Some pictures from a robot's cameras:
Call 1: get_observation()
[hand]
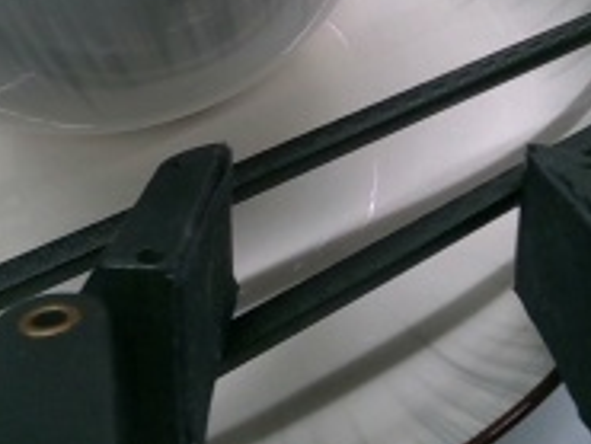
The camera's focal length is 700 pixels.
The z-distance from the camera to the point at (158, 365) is 2.8 inches.
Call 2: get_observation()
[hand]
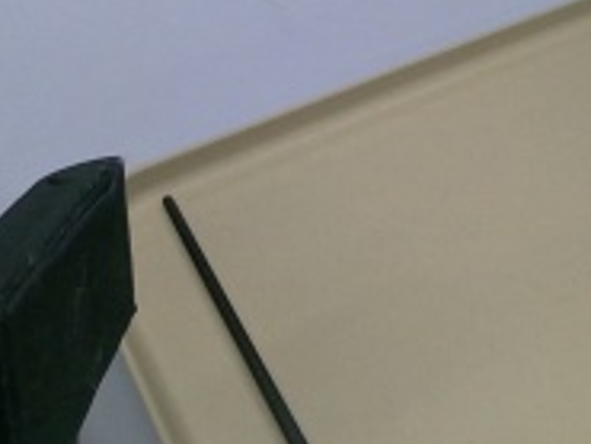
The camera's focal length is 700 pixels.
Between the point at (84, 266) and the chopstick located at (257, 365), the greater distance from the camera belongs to the chopstick located at (257, 365).
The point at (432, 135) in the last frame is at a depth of 11.7 inches.
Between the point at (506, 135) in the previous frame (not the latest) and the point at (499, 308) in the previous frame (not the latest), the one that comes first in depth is the point at (499, 308) in the previous frame (not the latest).
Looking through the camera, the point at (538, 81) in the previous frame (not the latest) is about 5.8 inches away.
